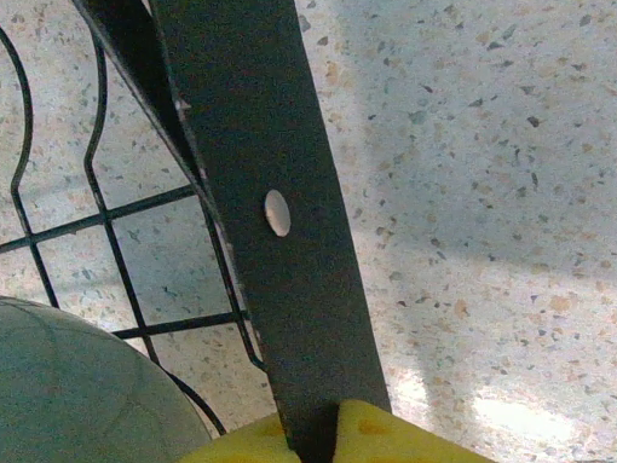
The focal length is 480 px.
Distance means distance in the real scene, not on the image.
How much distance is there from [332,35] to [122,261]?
0.355 feet

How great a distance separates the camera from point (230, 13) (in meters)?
0.080

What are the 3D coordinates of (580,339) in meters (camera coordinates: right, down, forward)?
(0.068, 0.027, 0.115)

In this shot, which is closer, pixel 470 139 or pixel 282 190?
pixel 282 190

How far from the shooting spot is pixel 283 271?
0.264 ft

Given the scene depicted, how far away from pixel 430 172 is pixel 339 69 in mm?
36

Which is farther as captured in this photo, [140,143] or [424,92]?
[140,143]

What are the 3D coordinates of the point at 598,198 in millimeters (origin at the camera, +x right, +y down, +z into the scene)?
(67, -8, 108)

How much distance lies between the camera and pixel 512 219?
117 mm

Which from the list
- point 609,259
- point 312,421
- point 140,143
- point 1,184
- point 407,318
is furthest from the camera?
point 1,184

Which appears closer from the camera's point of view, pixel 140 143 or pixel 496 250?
pixel 496 250

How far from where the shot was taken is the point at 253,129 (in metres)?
0.080

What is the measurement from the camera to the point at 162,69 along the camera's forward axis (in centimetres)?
7.0

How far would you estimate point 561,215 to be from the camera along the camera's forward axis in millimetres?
112

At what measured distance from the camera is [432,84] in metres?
0.118

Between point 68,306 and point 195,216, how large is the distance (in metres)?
0.078

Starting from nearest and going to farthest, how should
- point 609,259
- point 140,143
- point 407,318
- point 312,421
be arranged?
point 312,421 < point 609,259 < point 407,318 < point 140,143

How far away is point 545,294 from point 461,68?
2.35 inches

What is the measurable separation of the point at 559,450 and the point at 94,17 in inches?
5.61

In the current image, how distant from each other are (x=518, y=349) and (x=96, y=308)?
6.01 inches

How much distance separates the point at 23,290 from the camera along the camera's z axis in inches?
7.94

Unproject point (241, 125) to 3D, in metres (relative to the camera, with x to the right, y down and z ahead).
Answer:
(-0.011, -0.017, 0.077)

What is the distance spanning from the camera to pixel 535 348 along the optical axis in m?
0.120
